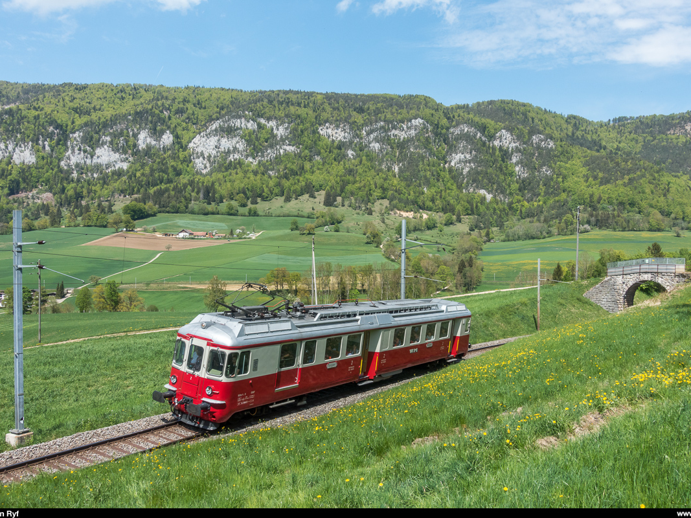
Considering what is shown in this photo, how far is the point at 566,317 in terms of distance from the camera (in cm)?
4581

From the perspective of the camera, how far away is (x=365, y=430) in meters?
11.2

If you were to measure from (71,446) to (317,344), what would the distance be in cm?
825

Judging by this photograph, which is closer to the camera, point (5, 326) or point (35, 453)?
point (35, 453)

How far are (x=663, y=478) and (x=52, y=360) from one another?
32.8 m

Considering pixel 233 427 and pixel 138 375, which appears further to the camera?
pixel 138 375

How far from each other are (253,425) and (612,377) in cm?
1127

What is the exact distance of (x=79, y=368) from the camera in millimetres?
26684

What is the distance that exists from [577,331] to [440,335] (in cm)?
683

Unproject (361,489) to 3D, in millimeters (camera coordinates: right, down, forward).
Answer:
(222, 3236, 6349)

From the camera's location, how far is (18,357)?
50.4ft

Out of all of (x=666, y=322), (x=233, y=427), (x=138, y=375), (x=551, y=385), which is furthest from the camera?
(x=138, y=375)

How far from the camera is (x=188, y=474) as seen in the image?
887 centimetres

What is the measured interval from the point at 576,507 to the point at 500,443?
3.55m

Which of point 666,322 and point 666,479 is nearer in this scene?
point 666,479

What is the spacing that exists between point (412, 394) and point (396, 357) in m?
5.71

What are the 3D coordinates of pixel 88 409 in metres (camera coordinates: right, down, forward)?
(-10.40, 6.12, 18.75)

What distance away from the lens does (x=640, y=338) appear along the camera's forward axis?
16.9m

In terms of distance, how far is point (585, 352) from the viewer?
1616 cm

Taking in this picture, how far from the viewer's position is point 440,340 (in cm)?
2478

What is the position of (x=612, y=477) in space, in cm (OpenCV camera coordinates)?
(289, 236, 480)

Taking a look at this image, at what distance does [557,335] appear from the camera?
2255cm

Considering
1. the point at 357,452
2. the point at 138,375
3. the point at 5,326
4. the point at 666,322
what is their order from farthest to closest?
1. the point at 5,326
2. the point at 138,375
3. the point at 666,322
4. the point at 357,452
